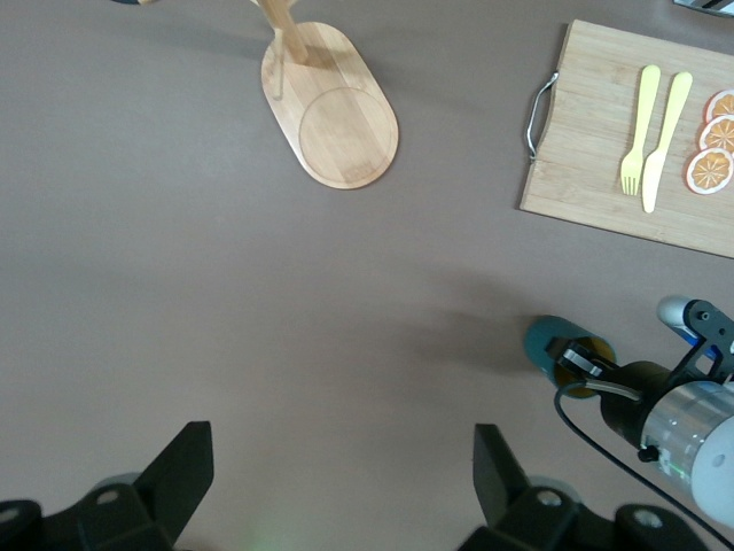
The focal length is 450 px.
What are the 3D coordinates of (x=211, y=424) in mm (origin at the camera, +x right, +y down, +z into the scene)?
(-233, 210, 647)

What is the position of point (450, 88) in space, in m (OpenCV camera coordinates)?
(0.103, -0.248, 0.575)

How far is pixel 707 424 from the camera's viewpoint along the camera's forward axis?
317 millimetres

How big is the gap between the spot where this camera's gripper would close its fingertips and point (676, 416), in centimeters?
30.3

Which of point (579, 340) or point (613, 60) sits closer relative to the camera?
point (579, 340)

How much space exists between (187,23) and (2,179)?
1.079 ft

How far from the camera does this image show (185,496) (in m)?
0.129

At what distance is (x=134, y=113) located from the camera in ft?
1.919

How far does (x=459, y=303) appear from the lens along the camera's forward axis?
617mm

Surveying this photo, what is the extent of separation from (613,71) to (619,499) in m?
0.602

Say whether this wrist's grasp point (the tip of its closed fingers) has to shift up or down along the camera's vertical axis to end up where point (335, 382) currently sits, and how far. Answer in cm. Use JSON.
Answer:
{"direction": "down", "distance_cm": 8.4}

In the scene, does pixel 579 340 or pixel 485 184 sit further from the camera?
pixel 485 184

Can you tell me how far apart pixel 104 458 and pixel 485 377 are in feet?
1.887

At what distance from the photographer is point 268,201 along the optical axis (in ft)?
1.967

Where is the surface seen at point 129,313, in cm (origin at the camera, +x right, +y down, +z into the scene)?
(-34.2, 4.7, 62.5)

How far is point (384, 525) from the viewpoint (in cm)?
66.8

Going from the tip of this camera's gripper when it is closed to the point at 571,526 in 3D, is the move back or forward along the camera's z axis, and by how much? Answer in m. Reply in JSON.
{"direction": "back", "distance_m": 0.068}

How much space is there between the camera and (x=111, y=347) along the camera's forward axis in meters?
0.632

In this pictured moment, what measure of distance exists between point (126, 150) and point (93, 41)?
0.141 m

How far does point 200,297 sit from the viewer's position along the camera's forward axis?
24.42 inches

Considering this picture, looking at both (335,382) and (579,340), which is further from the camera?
(335,382)

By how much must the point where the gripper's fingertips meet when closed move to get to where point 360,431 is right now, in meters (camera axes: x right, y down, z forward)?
(-0.004, 0.157, 0.482)

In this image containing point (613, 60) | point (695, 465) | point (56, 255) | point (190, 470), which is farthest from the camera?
point (56, 255)

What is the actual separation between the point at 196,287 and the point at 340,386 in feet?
0.802

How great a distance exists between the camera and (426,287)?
61.4 centimetres

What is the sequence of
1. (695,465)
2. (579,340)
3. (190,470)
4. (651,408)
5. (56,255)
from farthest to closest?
(56,255) > (579,340) > (651,408) > (695,465) > (190,470)

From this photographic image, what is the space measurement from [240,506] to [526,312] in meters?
0.512
